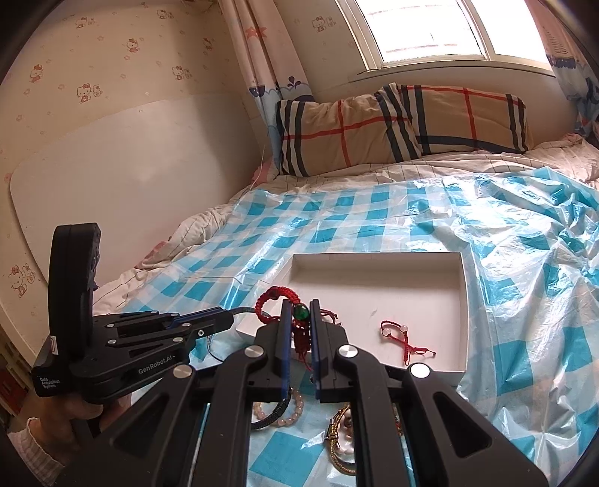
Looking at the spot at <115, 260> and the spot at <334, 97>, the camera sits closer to the spot at <115, 260>.
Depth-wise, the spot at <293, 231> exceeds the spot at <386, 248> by 22 cm.
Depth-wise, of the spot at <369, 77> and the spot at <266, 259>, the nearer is the spot at <266, 259>.
